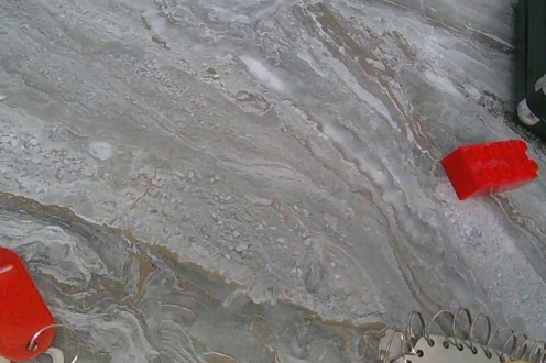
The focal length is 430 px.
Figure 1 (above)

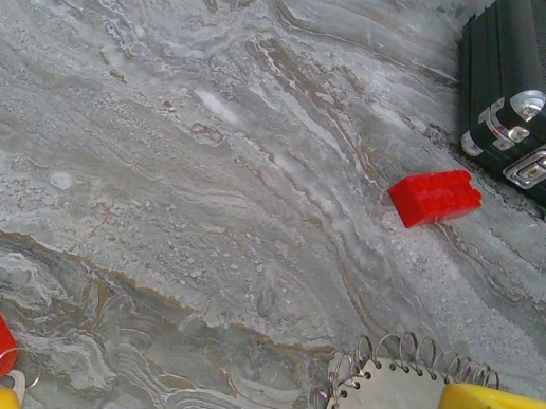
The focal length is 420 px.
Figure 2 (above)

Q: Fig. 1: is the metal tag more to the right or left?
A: left
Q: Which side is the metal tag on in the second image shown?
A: left
